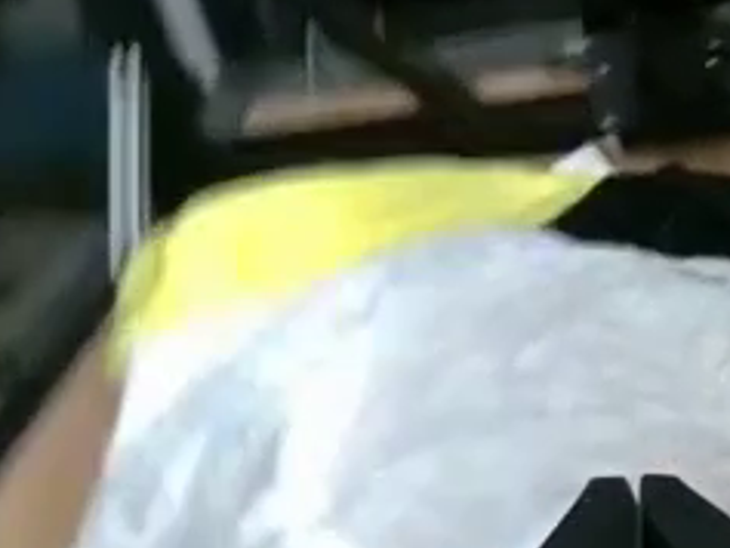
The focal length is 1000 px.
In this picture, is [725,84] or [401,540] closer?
[401,540]

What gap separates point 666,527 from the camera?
85mm

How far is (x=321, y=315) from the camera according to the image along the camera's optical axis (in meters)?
0.452

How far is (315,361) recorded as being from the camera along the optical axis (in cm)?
41.8

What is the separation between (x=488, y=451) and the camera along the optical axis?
332 mm

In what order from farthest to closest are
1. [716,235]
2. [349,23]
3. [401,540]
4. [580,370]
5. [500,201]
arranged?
[349,23]
[500,201]
[716,235]
[580,370]
[401,540]

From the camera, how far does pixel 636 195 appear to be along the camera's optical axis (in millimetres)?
477

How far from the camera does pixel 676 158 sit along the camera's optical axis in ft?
2.148

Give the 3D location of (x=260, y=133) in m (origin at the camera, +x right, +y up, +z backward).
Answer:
(-0.076, 0.107, -0.806)

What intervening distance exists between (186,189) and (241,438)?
1.344ft

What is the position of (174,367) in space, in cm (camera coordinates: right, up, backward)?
(-8.3, -4.3, -46.7)

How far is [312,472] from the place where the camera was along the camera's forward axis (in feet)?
1.105

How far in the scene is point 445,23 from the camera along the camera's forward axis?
3.689 feet

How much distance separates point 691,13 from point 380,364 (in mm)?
393

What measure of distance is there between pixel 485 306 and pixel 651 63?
0.325 meters

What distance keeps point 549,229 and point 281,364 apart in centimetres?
15.4

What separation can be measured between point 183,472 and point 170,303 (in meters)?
0.140

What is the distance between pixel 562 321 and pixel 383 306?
0.276ft

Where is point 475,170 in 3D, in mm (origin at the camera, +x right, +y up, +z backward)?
(75, 68, -661)

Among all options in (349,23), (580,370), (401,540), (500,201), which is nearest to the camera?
(401,540)

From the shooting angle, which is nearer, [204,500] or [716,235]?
[204,500]

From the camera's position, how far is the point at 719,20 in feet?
2.168

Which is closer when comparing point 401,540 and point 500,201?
point 401,540
